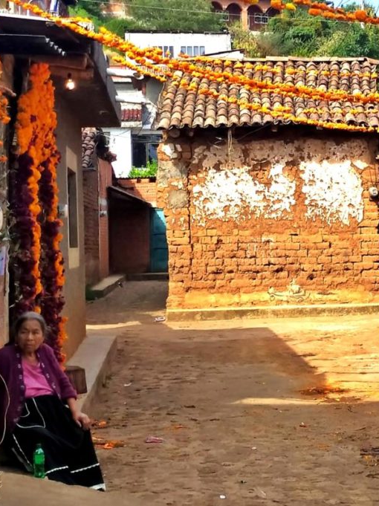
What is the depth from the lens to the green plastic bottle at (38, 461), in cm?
529.7
